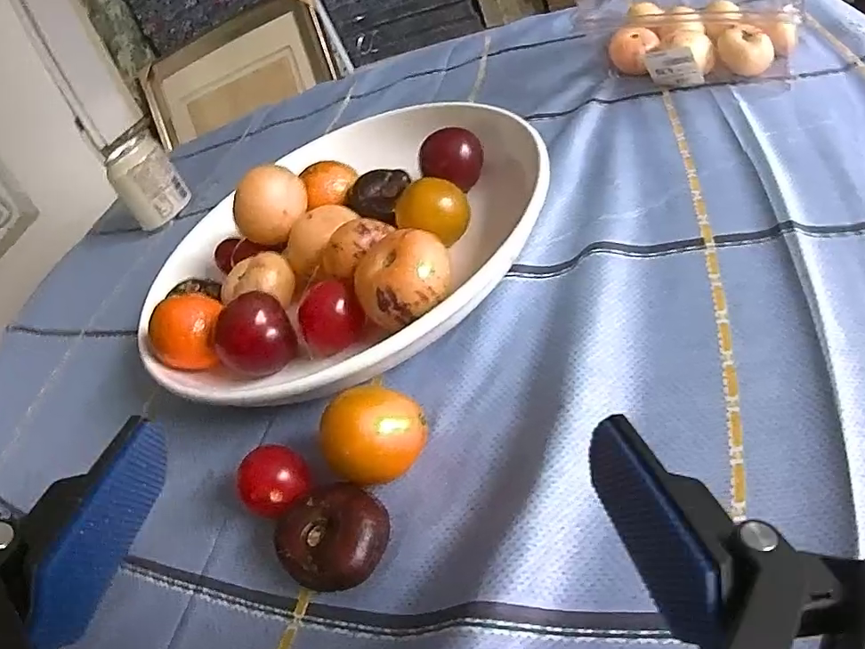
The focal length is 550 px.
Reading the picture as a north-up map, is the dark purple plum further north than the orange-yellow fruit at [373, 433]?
No
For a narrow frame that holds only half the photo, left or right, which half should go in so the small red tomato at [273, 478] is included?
Left
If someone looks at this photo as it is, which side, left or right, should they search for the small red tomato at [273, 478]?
Left
